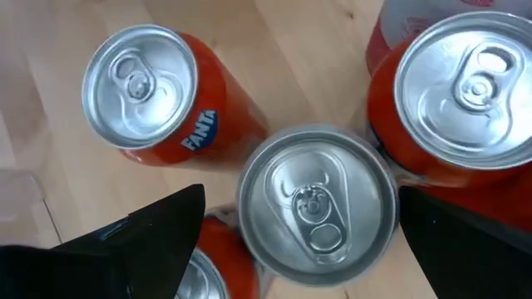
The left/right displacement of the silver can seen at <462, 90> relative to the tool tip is 54 mm right.
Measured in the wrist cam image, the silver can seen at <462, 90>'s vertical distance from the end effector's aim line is 45 mm up.
